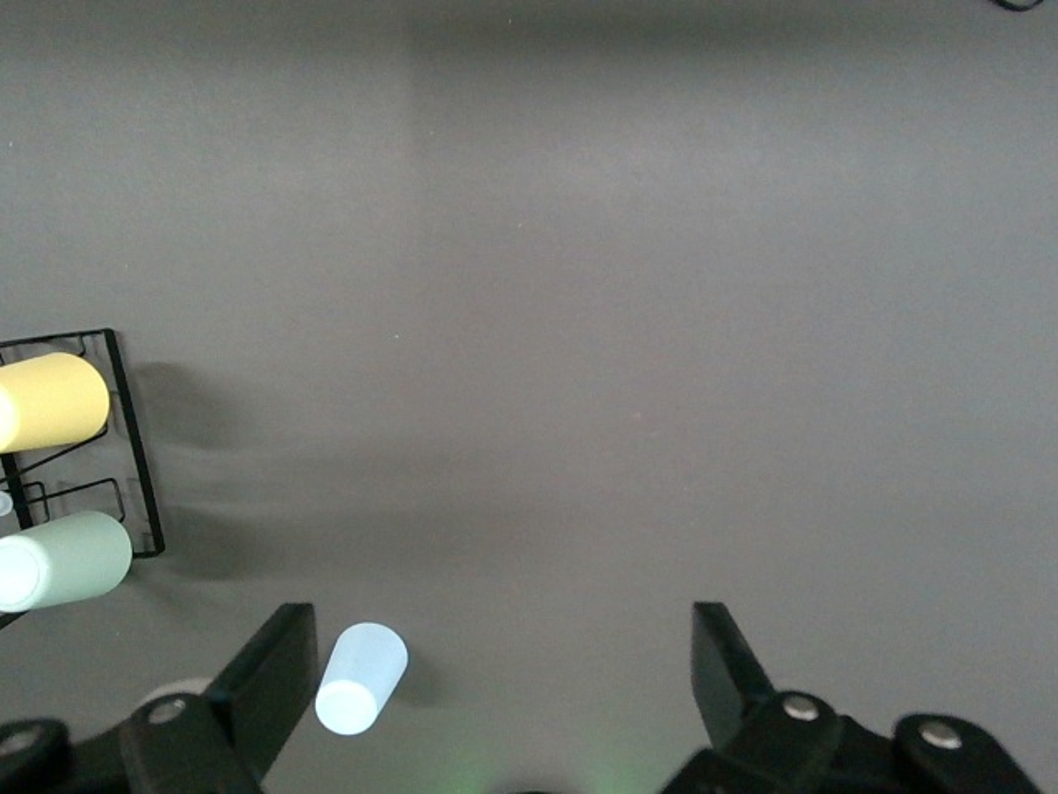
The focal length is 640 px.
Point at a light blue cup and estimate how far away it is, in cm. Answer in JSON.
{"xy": [362, 679], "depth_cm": 57.2}
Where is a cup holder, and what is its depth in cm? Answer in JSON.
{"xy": [134, 447], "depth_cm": 61.3}
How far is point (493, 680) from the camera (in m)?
0.66
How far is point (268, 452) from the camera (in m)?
0.61
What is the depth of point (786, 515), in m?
0.61
